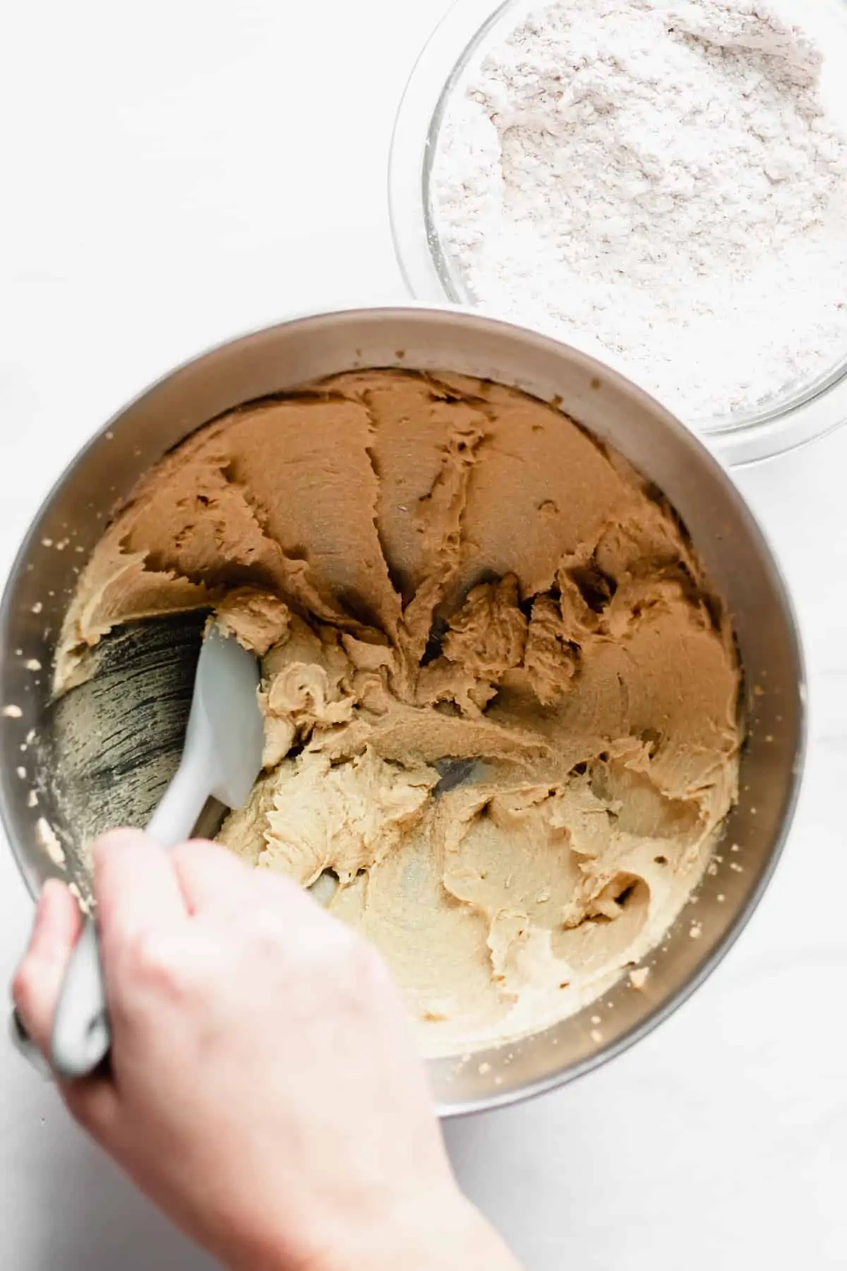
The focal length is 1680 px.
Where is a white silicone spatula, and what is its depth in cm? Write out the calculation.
Location: (169, 825)
Edge pixels: (58, 1073), (249, 654)
Span in pixels = √((249 − 58)² + (1073 − 654)²) = 460 px
Physical span ≈ 14.5 cm
Distance = focal length × physical span / span in pixels = 1680 × 14.5 / 460 = 53.0 cm
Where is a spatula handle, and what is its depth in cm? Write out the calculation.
Location: (85, 959)
Edge pixels: (57, 1072), (197, 762)
Span in pixels = √((197 − 57)² + (1072 − 762)²) = 340 px
Physical span ≈ 8.5 cm
Distance = focal length × physical span / span in pixels = 1680 × 8.5 / 340 = 42.0 cm
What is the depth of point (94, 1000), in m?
0.418
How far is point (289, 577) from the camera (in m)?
0.568
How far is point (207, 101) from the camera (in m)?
0.625
